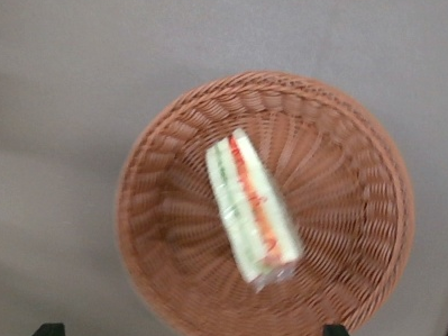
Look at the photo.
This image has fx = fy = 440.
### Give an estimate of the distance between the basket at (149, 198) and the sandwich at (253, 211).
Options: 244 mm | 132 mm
132 mm

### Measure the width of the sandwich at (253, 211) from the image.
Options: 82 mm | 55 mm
55 mm

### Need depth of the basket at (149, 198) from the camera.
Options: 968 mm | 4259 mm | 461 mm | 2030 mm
461 mm

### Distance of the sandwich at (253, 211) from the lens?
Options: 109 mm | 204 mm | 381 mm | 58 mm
381 mm

